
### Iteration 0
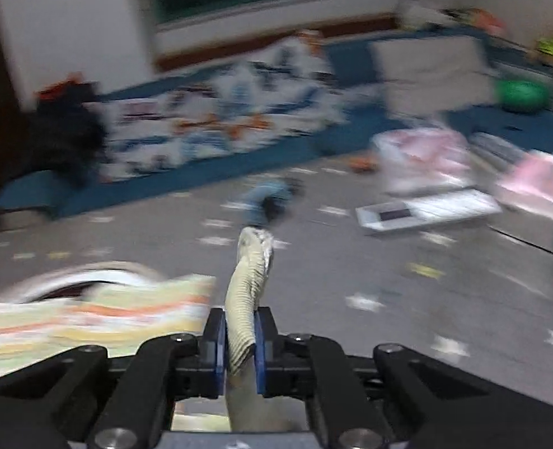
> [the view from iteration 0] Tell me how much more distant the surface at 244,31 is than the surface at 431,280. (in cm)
207.8 cm

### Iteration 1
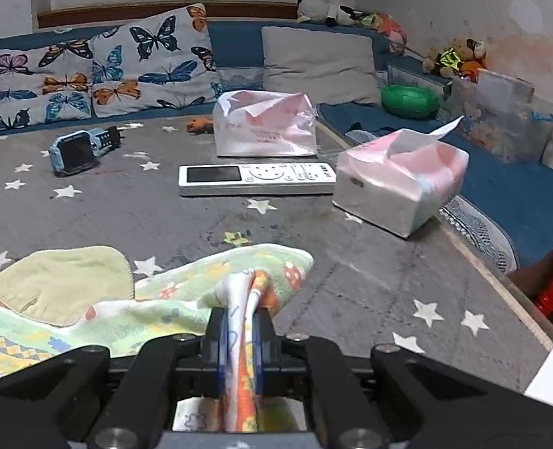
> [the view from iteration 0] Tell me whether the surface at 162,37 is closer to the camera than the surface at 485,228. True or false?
false
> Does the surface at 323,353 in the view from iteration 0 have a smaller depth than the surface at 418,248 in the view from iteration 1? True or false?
true
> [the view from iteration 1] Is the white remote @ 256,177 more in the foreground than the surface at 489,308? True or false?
false
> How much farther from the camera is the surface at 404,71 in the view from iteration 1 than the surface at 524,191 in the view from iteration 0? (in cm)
162.3 cm
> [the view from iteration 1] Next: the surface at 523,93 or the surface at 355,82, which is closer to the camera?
the surface at 523,93
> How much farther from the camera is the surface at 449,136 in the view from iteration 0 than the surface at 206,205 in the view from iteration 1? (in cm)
14.4 cm
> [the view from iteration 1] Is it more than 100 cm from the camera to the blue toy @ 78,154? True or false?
false
